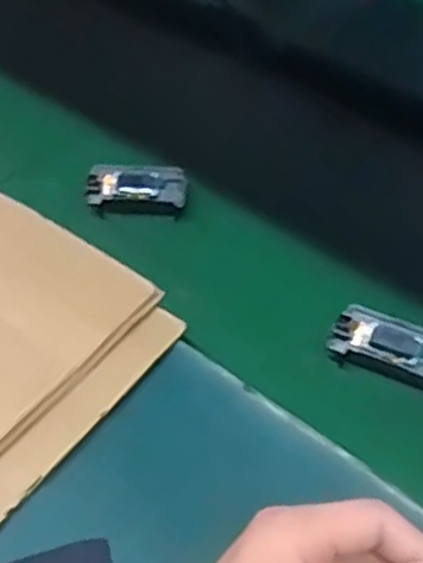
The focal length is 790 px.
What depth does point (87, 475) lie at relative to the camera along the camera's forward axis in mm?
426

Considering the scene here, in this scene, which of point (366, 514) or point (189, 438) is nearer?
point (366, 514)

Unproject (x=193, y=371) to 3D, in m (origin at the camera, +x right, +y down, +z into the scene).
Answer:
(-0.011, 0.053, 0.461)

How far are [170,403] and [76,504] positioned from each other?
0.254 feet

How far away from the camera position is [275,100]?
74.7 cm

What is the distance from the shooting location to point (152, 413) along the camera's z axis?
0.45 m

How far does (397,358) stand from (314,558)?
0.589ft

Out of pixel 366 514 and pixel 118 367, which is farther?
pixel 118 367

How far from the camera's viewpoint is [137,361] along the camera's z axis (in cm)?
46.5

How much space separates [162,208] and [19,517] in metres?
0.25

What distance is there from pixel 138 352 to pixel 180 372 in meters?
0.03

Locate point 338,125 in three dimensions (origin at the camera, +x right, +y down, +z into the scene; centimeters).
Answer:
(11.8, -14.5, 74.5)

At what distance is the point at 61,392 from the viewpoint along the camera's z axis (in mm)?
450

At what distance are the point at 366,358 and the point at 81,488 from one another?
0.18m

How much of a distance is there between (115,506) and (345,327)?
176 millimetres

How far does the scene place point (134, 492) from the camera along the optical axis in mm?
421

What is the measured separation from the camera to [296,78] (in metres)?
0.76

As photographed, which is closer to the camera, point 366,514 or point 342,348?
point 366,514

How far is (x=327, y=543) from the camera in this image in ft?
1.06

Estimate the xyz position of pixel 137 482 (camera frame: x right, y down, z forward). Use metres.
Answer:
(-0.041, 0.110, 0.424)

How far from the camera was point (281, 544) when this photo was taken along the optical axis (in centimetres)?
31.0
